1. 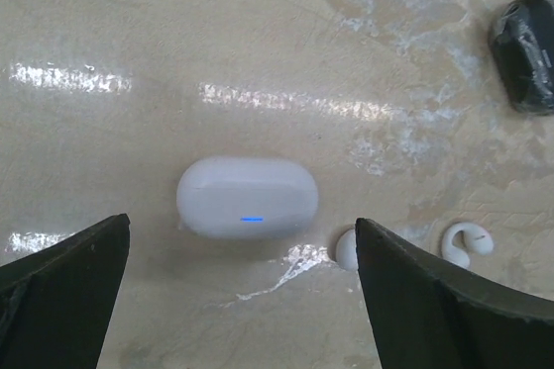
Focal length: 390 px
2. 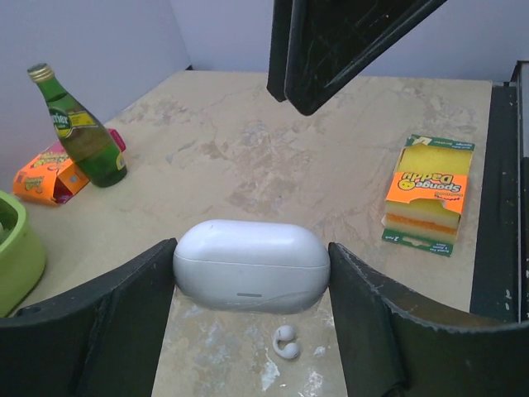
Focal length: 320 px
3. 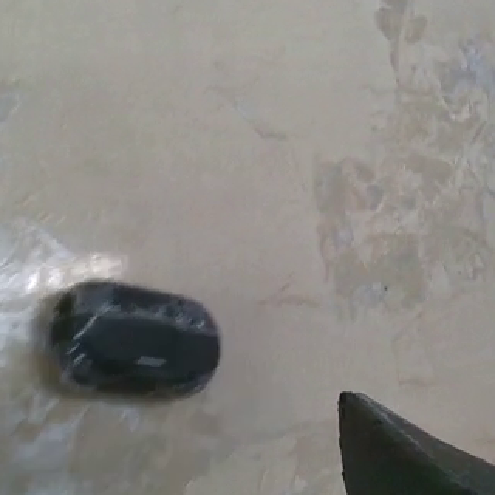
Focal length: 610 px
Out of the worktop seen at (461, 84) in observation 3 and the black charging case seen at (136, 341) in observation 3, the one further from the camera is the worktop.
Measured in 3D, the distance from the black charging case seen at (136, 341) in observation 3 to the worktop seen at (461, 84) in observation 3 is 29.0 cm.
